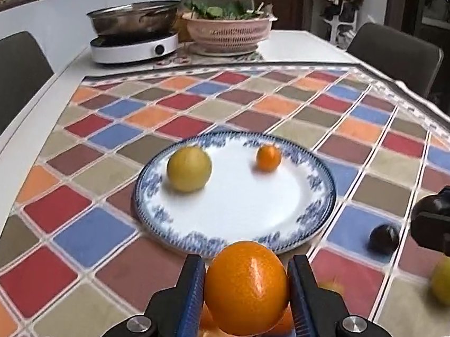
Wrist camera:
Q1. Does the yellow fruit seen at (189, 167) fall short of being as close to the camera as the small orange seen at (245, 290)?
(A) yes (B) no
A1. A

Q2. Sweeping your gaze down the frame from its upper edge, which would you notice first, the yellow fruit seen at (189, 167) or the small orange seen at (245, 290)?
(A) the yellow fruit (B) the small orange
A2. A

Q3. Someone says the yellow fruit seen at (189, 167) is farther from the camera than the small orange seen at (245, 290). Are they right?
(A) yes (B) no
A3. A

